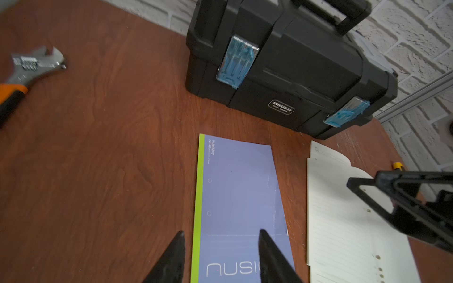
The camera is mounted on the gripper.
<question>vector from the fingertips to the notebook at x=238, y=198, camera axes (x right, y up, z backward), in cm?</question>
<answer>(2.5, -3.3, -17.3)</answer>
